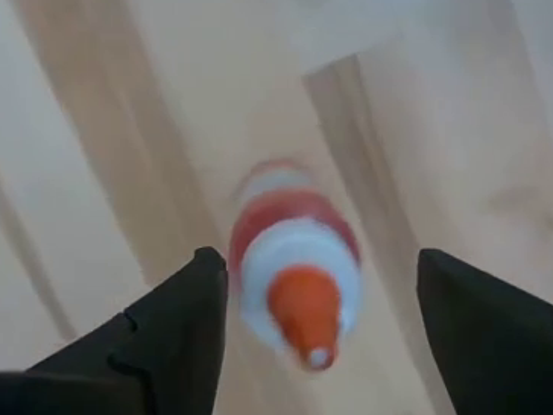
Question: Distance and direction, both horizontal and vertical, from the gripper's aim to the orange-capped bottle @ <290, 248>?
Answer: Left by 0.3 in, then up by 0.1 in

